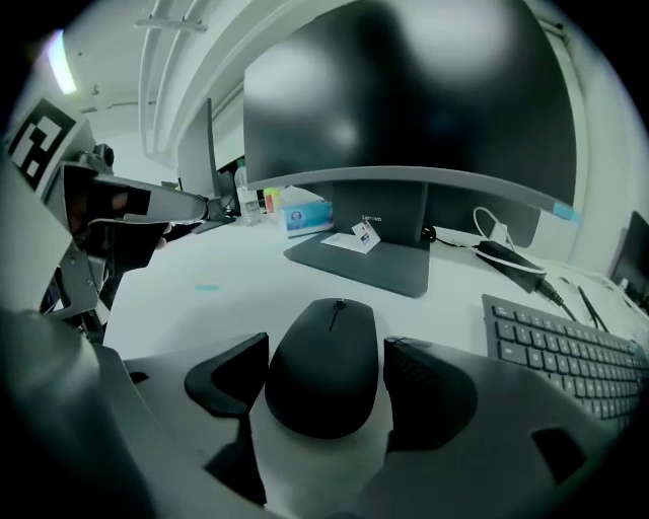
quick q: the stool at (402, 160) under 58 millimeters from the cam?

No stool visible.

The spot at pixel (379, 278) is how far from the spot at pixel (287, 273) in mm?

Roughly 122 millimeters.

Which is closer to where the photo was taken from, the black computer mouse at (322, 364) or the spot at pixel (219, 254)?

The black computer mouse at (322, 364).

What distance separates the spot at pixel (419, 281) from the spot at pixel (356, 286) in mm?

Roughly 73 millimeters.

